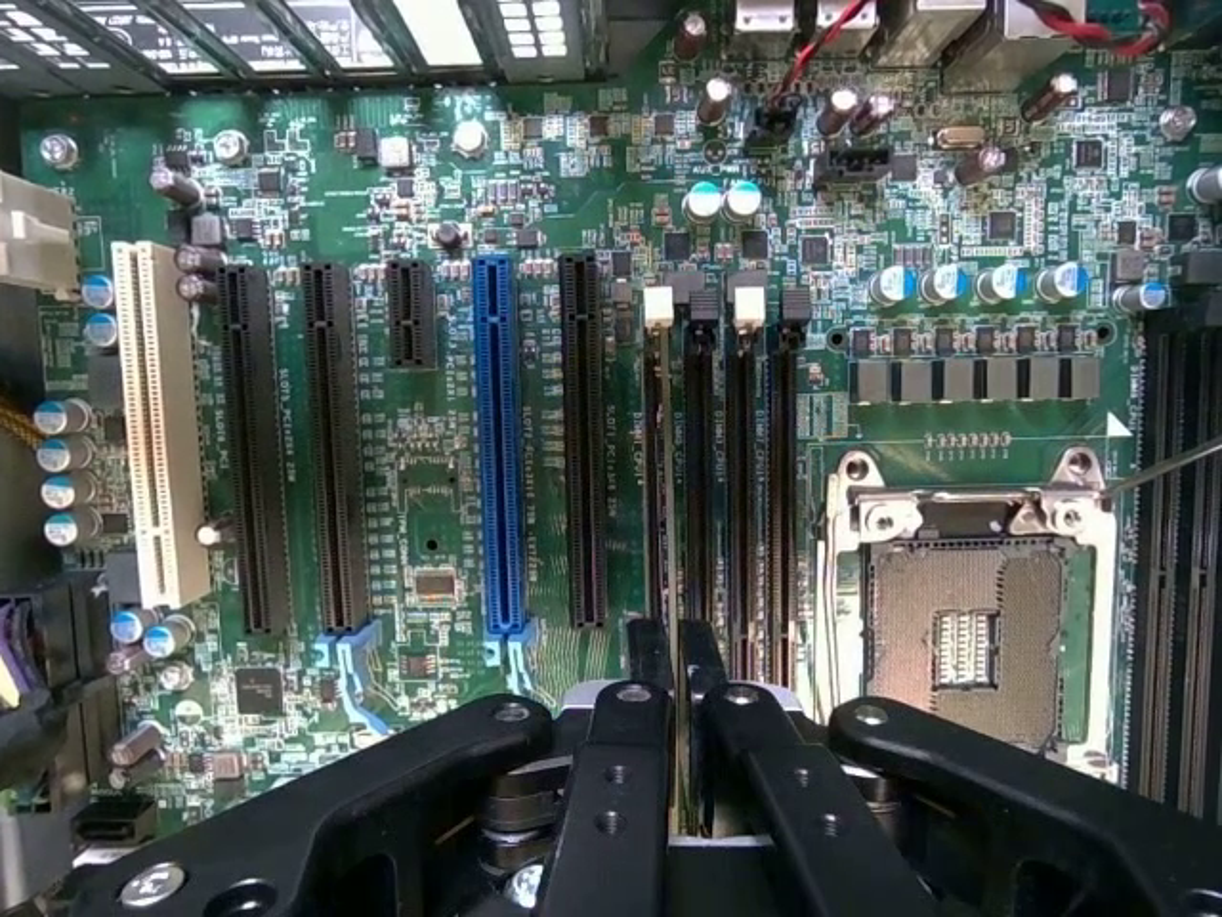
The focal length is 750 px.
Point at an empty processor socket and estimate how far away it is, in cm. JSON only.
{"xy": [974, 640], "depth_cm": 19.1}
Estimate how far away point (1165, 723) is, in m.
0.193
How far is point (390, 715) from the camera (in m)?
0.196
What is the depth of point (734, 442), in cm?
18.4
